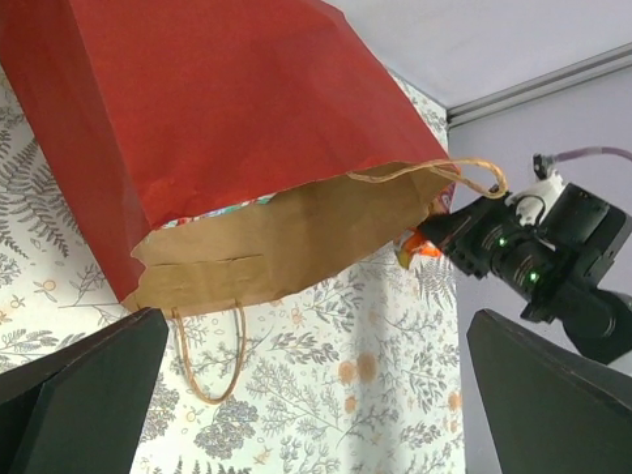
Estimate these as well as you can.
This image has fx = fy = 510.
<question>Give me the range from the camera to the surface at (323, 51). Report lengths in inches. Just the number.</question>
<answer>15.5</answer>
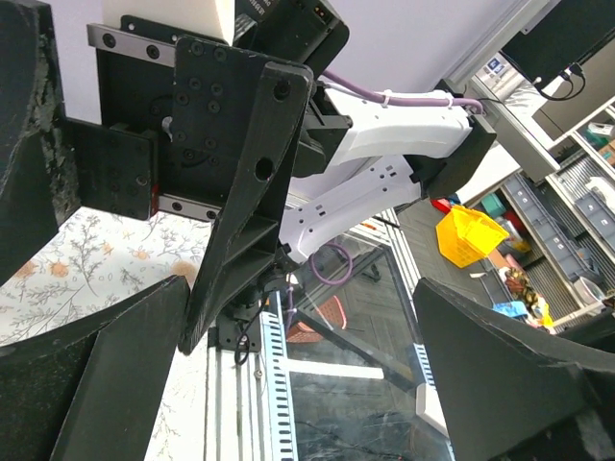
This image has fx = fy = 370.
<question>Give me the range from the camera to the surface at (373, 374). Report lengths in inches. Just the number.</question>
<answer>25.8</answer>
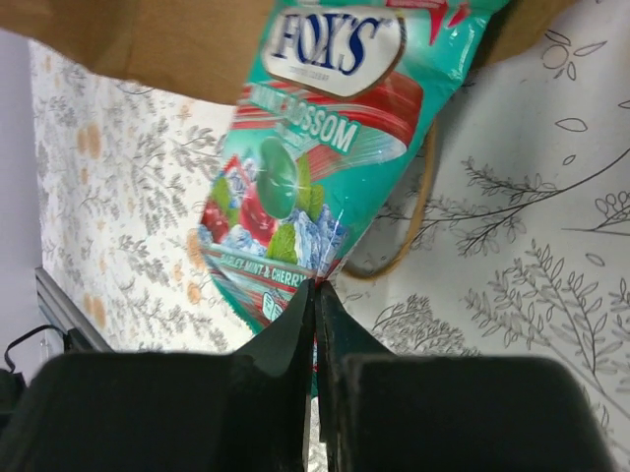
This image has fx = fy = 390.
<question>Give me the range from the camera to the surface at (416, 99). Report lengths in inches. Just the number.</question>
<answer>5.1</answer>
